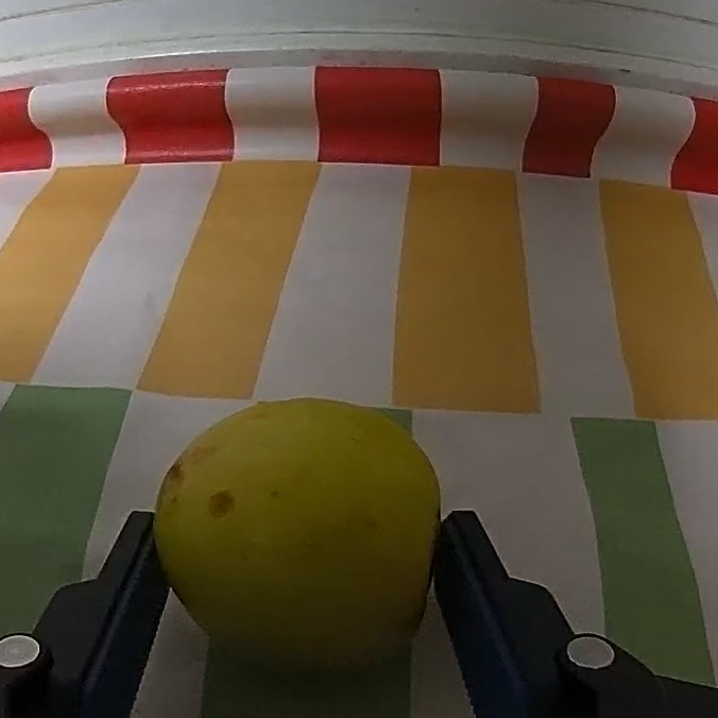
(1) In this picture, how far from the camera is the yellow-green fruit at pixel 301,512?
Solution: 90 millimetres or so.
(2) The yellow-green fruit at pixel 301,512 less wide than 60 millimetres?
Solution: yes
